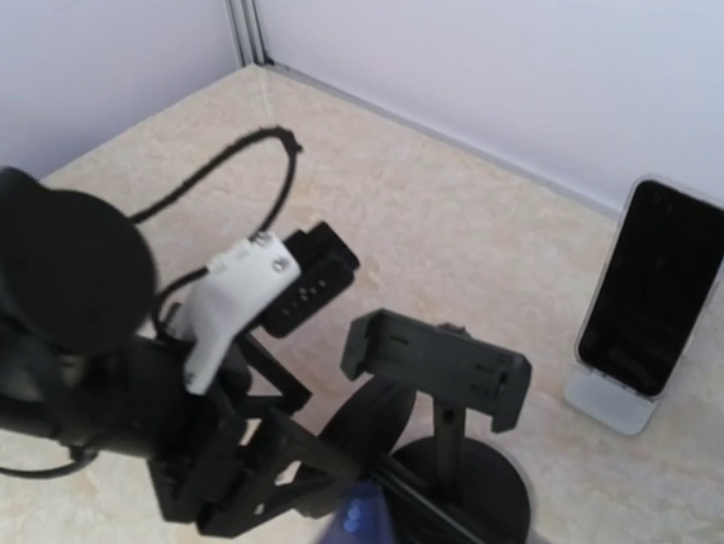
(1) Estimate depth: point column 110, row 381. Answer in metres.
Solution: 0.254 m.
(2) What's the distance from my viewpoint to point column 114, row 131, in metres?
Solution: 0.887 m.
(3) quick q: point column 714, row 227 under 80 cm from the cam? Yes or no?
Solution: Yes.
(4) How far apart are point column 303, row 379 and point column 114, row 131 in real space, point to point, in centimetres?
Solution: 56.1 cm.
